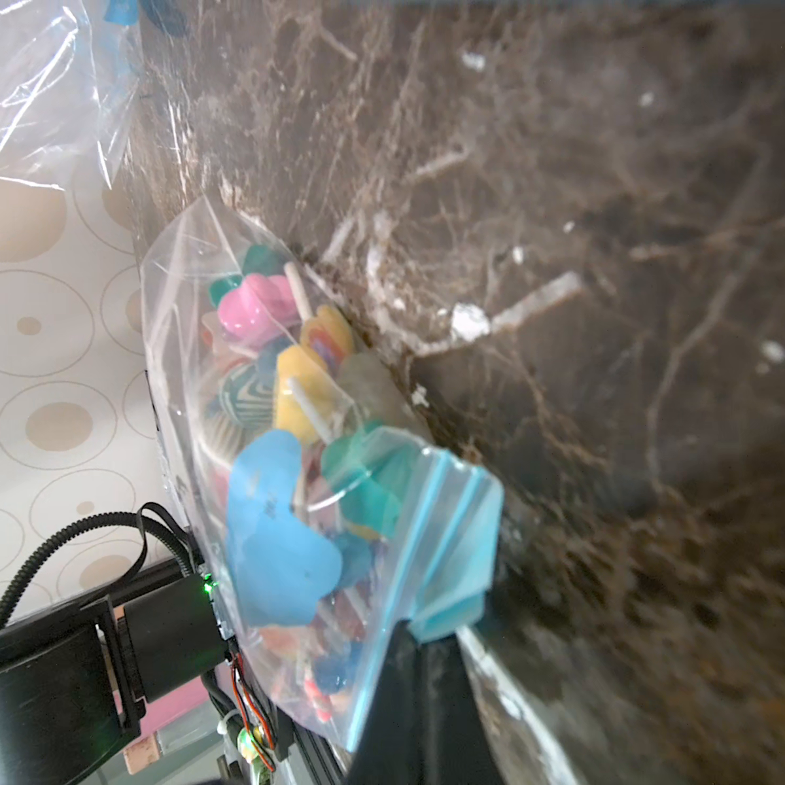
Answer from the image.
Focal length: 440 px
approach-axis distance from the fingertips to the ziploc bag at (x=56, y=61)	18.1 cm.
wrist image vertical delta from the gripper axis to the ziploc bag at (x=56, y=61)	12.4 cm up.
the ziploc bag at (x=56, y=61) L-R distance from jaws	17.1 cm left.
